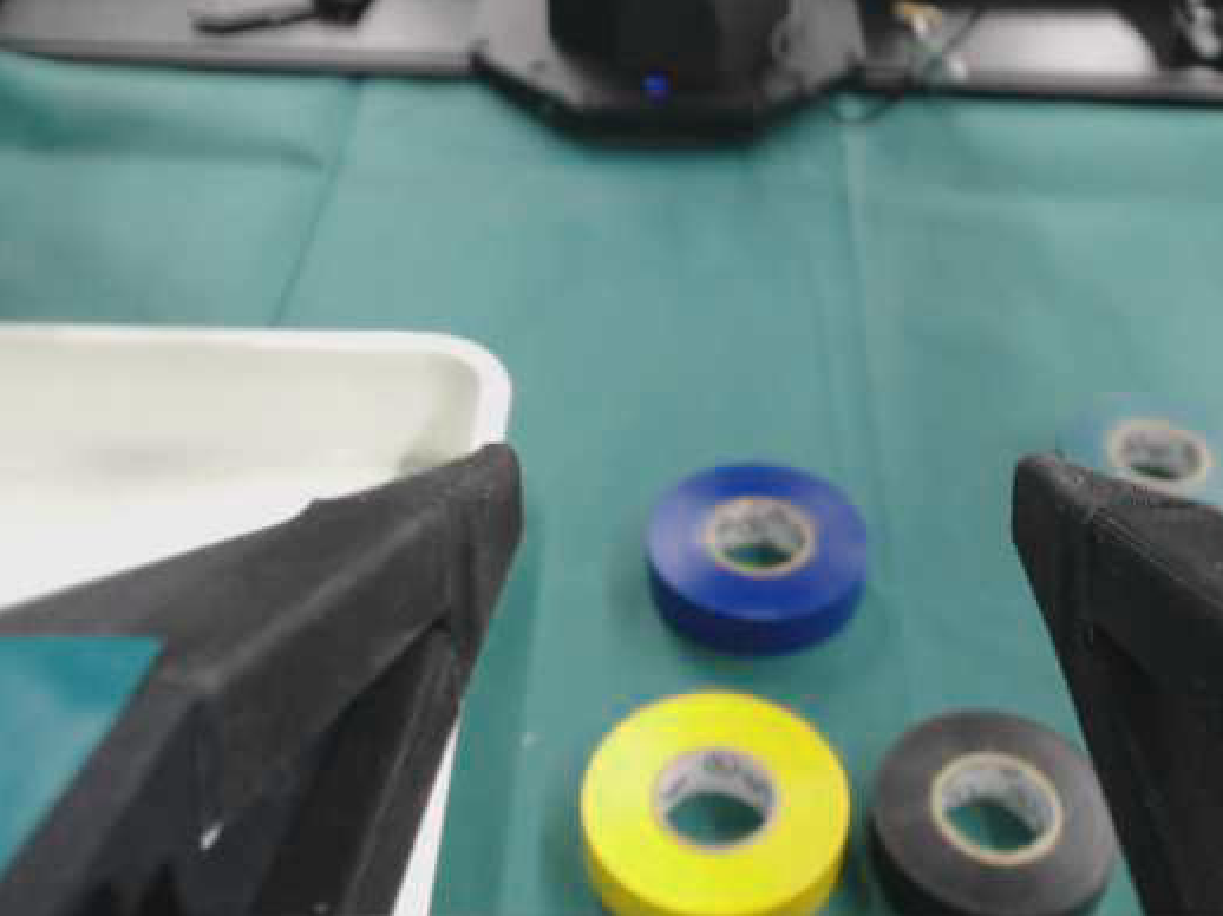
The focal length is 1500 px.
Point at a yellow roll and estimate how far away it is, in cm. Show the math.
Location: (735, 747)
Endpoints: (581, 808), (848, 808)
Span in the image = 848 - 581 = 267 px
True span ≈ 7.5 cm
Distance from the camera = focal length * true span / span in the image = 1500 * 7.5 / 267 = 42.1 cm
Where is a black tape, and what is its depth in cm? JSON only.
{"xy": [955, 759], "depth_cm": 43.7}
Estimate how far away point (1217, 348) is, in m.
0.64
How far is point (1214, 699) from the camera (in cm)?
11.8
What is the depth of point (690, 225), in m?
0.69
